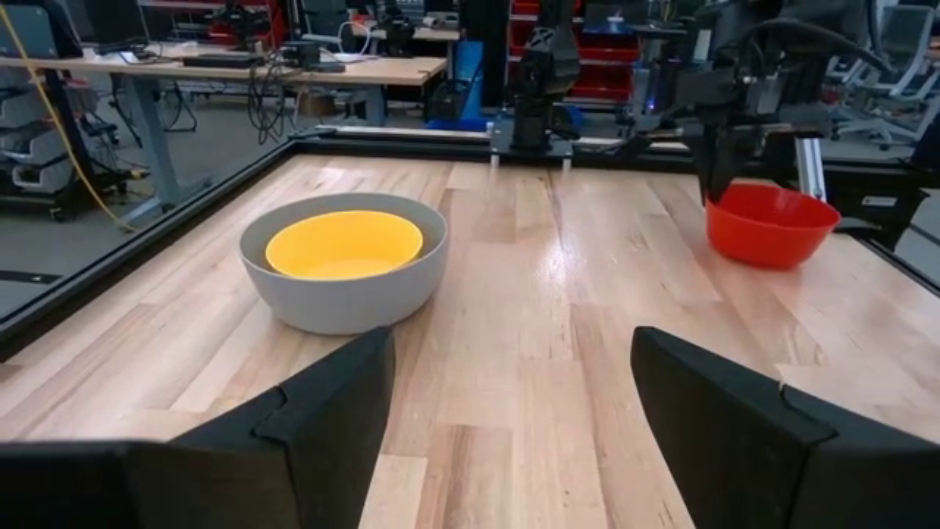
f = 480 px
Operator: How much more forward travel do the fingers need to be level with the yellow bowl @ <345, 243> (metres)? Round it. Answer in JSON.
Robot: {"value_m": 0.31}
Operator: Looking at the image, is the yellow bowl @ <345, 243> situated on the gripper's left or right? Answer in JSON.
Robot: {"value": "left"}
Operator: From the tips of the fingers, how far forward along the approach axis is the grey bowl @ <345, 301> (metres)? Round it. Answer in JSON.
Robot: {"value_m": 0.20}
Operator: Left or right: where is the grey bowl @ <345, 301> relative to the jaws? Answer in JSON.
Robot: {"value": "left"}
